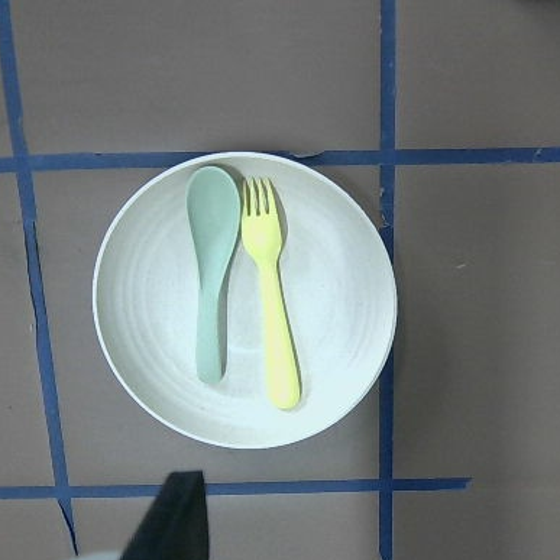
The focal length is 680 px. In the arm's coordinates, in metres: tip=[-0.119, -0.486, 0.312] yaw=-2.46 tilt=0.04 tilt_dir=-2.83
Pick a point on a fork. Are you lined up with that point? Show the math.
Fork: at (271, 310)
Spot straight below the gripper: (368, 281)
Gap right in the picture ≈ -0.066 m
Gap up in the picture ≈ -0.019 m
Picture right, in the arm's axes = (cos(yaw), sin(yaw)) = (cos(-2.46), sin(-2.46)) = (-0.777, -0.630)
Picture up, in the arm's axes = (-sin(yaw), cos(yaw)) = (0.630, -0.777)
Move = gap right × picture right + gap up × picture up = -0.066 × (-0.777, -0.630) + (-0.019) × (0.630, -0.777) = (0.039, 0.056) m
New position = tip + move = (-0.119, -0.486) + (0.039, 0.056) = (-0.080, -0.430) m
Distance to move = √(0.039² + 0.056²) = 0.068 m
Lined up (within 0.02 m)? 0.068 ≥ 0.02, so no
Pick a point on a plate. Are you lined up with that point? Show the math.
Plate: at (146, 297)
Spot straight below the gripper: (368, 281)
Gap right in the picture ≈ -0.149 m
Gap up in the picture ≈ -0.009 m
Picture right, in the arm's axes = (cos(yaw), sin(yaw)) = (cos(-2.46), sin(-2.46)) = (-0.777, -0.630)
Picture up, in the arm's axes = (-sin(yaw), cos(yaw)) = (0.630, -0.777)
Move = gap right × picture right + gap up × picture up = -0.149 × (-0.777, -0.630) + (-0.009) × (0.630, -0.777) = (0.110, 0.101) m
New position = tip + move = (-0.119, -0.486) + (0.110, 0.101) = (-0.009, -0.385) m
Distance to move = √(0.110² + 0.101²) = 0.149 m
Lined up (within 0.02 m)? 0.149 ≥ 0.02, so no
